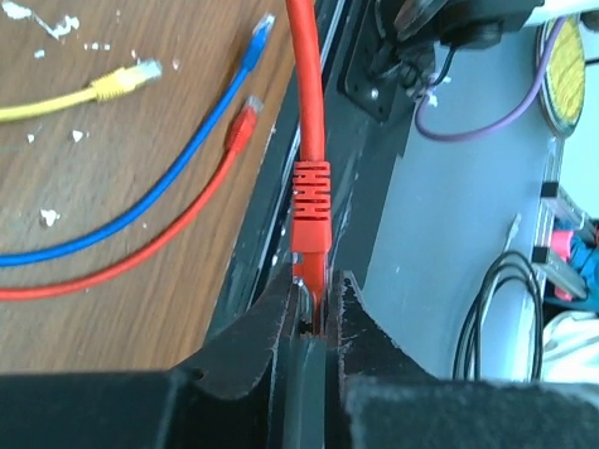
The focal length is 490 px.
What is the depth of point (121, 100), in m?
0.294
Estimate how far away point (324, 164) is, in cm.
12.0
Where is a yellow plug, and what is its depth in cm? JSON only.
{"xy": [125, 80], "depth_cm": 28.7}
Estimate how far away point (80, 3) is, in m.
0.276
